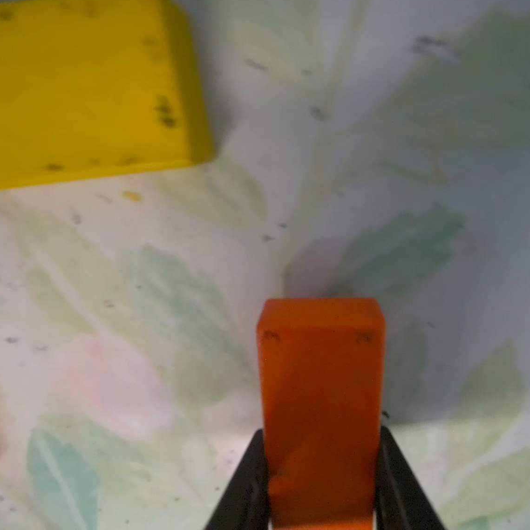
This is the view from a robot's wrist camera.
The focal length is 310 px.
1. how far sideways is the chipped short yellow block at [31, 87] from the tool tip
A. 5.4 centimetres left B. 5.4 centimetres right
A
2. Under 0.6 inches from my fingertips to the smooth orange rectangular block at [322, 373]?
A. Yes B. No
B
